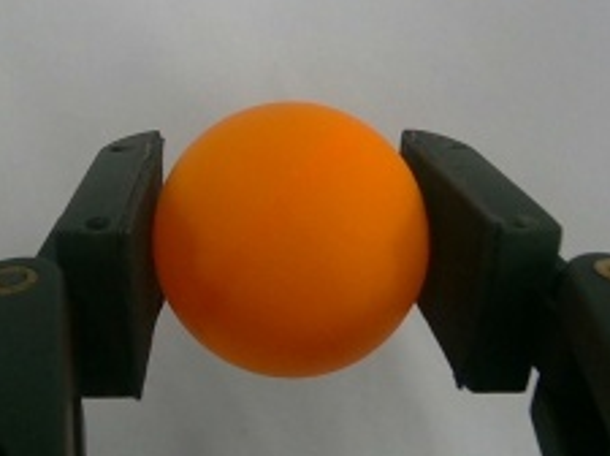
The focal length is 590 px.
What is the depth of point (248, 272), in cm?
8.5
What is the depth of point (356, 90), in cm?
15.4
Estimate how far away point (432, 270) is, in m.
0.094
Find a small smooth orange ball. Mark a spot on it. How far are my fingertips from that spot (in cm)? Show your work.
Where the fingertips would meet: at (286, 226), depth ≈ 11.2 cm
Small smooth orange ball: at (291, 226), depth ≈ 8.4 cm
Ahead = object depth − fingertip depth = 8.4 − 11.2 = -2.8 cm
Right of the fingertips ≈ -0.2 cm
Down from the fingertips ≈ -0.2 cm
Distance = √(ahead² + right² + down²) = √((-2.8)² + (-0.2)² + (-0.2)²) = 2.8 cm
